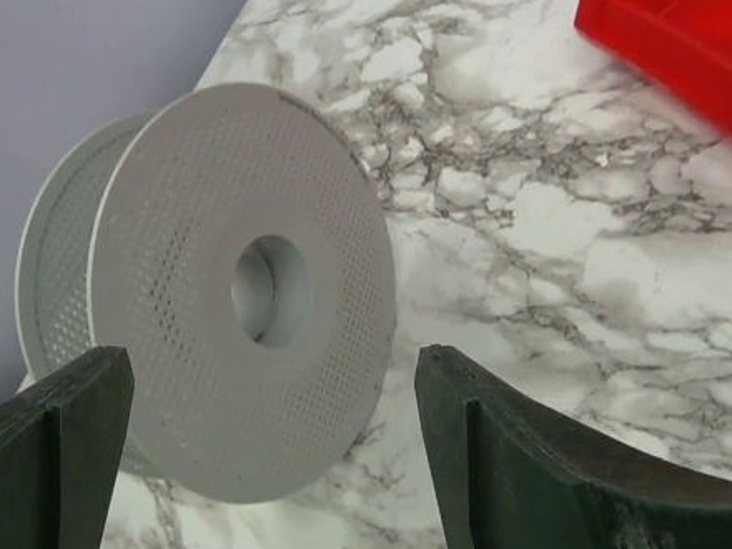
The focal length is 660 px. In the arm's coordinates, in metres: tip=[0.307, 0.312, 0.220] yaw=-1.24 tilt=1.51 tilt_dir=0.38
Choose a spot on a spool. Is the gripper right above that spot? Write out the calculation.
Spool: pixel (207, 237)
Spot straight below the gripper: (581, 538)
Offset right in the image ≈ -0.082 m
Offset up in the image ≈ 0.110 m
Image right, in the arm's axes = (cos(yaw), sin(yaw)) = (cos(-1.24), sin(-1.24)) = (0.325, -0.946)
Image up, in the arm's axes = (-sin(yaw), cos(yaw)) = (0.946, 0.325)
Move = offset right × image right + offset up × image up = -0.082 × (0.325, -0.946) + 0.110 × (0.946, 0.325) = (0.077, 0.113) m
Target = tip + move = (0.307, 0.312) + (0.077, 0.113) = (0.384, 0.425) m
Distance to move = √(0.077² + 0.113²) = 0.137 m
Lined up (within 0.02 m)? 0.137 ≥ 0.02, so no
